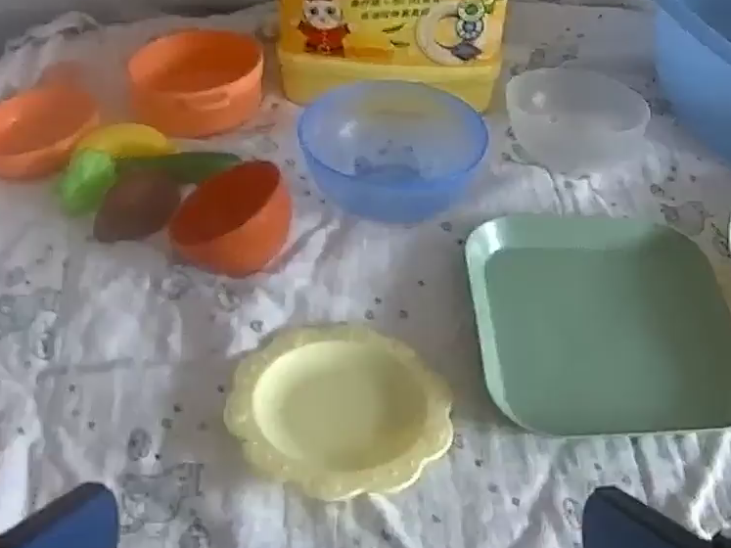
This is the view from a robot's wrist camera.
Q: Is the measured width of the small yellow scalloped plate at x=337, y=412 above 8 inches?
A: nope
Q: Across the image, toward the small yellow scalloped plate at x=337, y=412, which way does the green square plate at x=603, y=319 need to go? Left or right?
A: left
Q: i want the small yellow scalloped plate at x=337, y=412 where the small blue bowl at x=396, y=152 is. how far left/right, up/down and forward/back in camera terms?
A: right: 1.4 inches, up: 5.6 inches, forward: 5.0 inches
Q: The green square plate at x=603, y=319 remains still. In the picture, must the small yellow scalloped plate at x=337, y=412 travel down or up to get to it?
A: up
